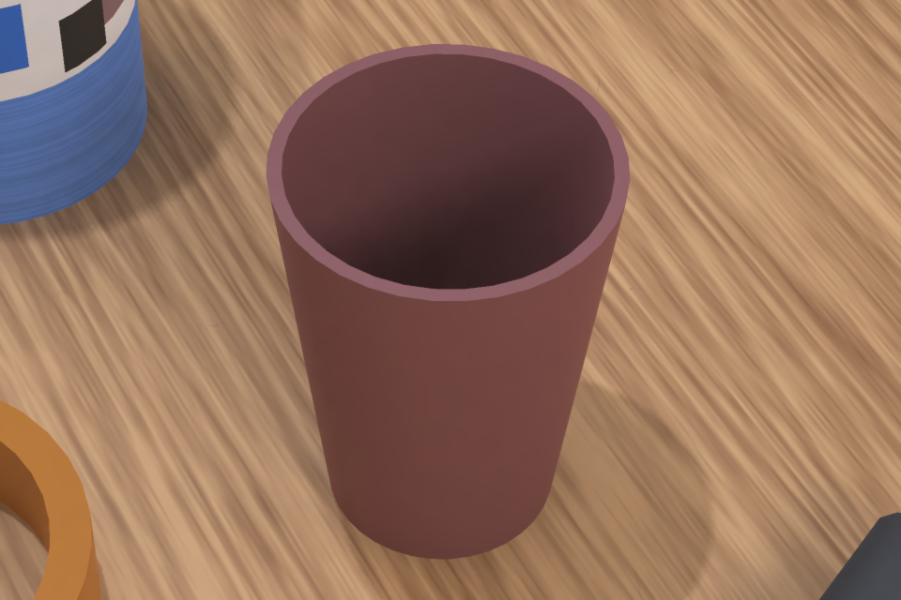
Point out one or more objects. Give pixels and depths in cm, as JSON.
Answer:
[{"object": "cup", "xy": [445, 212], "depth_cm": 55.7}]

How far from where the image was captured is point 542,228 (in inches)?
21.60

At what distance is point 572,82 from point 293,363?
0.366ft

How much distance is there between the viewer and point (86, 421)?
0.586 m

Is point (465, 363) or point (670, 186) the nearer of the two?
point (465, 363)

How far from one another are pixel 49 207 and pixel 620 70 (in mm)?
150

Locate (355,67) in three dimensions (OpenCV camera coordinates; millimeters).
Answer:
(-19, -47, 527)

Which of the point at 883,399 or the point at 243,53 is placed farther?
the point at 243,53

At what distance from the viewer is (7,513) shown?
568 millimetres

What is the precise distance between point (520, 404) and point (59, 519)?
0.099 meters

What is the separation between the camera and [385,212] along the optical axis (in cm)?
55.3

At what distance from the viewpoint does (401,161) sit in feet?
1.792

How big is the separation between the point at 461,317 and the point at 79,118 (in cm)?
16.0

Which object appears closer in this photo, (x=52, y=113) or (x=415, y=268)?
(x=415, y=268)

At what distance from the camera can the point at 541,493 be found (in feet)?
1.841

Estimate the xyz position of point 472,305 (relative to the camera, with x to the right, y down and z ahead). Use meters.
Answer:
(0.004, 0.001, 0.486)

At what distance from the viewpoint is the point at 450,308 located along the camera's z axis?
0.487 m

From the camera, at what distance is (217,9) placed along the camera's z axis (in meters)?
0.679
